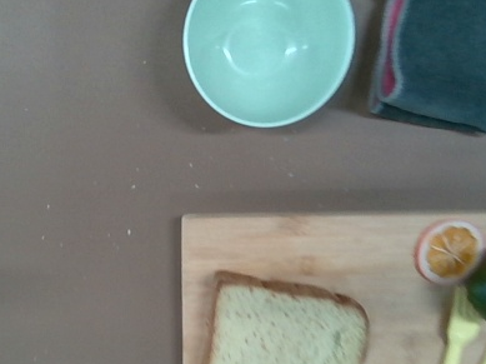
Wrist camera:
[INFO] the orange slice at pixel 449,249 width, estimated: 5.8 centimetres
[INFO] distance from camera to the wooden cutting board: 42.2 centimetres
